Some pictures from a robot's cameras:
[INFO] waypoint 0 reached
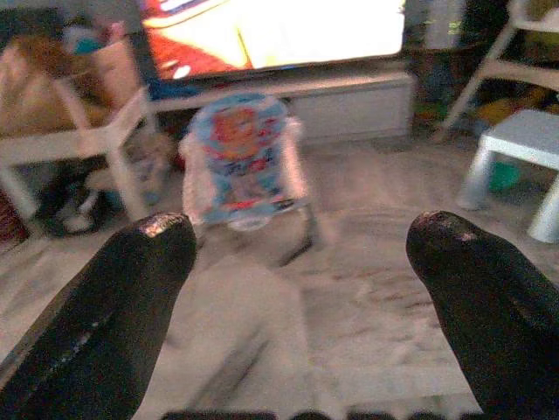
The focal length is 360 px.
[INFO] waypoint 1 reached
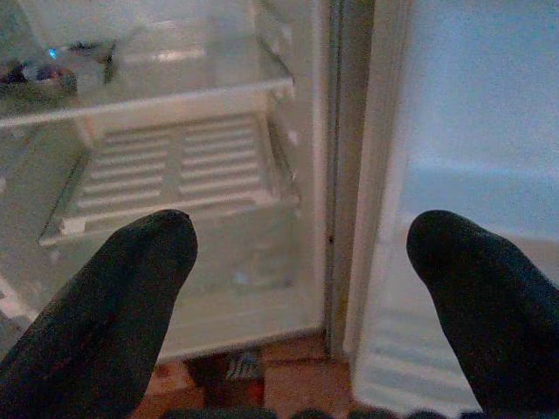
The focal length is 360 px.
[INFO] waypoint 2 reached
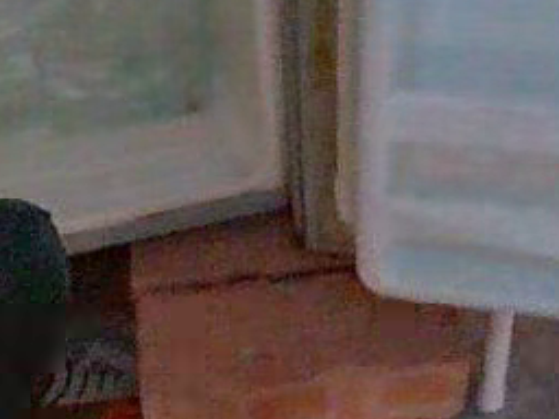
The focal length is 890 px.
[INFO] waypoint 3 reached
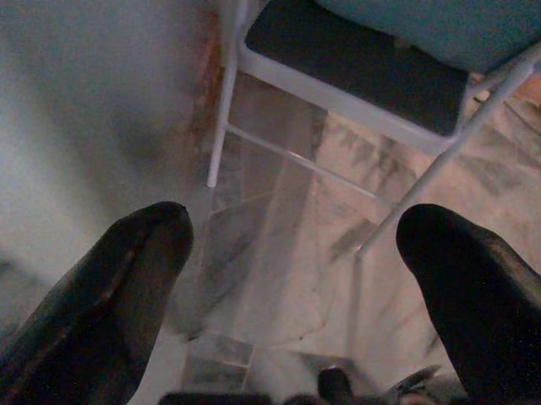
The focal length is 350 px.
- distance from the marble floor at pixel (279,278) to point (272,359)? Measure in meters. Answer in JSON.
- {"value_m": 0.171}
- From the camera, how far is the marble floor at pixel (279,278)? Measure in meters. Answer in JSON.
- {"value_m": 0.787}
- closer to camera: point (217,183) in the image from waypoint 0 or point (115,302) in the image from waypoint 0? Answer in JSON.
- {"value": "point (115,302) in the image from waypoint 0"}
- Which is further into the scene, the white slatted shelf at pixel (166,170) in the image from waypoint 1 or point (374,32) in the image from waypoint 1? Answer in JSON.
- {"value": "white slatted shelf at pixel (166,170) in the image from waypoint 1"}
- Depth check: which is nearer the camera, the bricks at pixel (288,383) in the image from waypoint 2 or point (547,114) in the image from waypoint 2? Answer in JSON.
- {"value": "point (547,114) in the image from waypoint 2"}
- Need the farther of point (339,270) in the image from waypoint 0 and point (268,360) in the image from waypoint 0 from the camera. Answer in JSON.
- {"value": "point (339,270) in the image from waypoint 0"}
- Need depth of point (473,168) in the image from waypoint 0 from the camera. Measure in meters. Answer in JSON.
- {"value_m": 1.208}
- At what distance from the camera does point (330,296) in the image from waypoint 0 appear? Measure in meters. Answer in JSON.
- {"value_m": 1.017}
